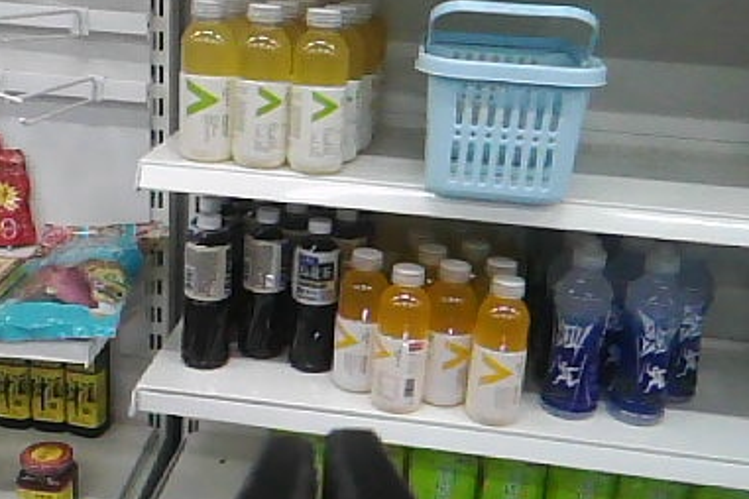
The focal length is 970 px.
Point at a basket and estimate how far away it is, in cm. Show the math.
Position in the image: (510, 101)
Endpoints: (427, 99), (586, 107)
Span in the image = sqrt((586 - 427)**2 + (107 - 99)**2) = 159 px
True span ~ 16.4 cm
Distance from the camera = focal length * true span / span in the image = 970 * 16.4 / 159 = 100.1 cm
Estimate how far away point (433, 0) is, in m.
1.360
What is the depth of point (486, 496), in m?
1.377
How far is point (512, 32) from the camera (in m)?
1.359
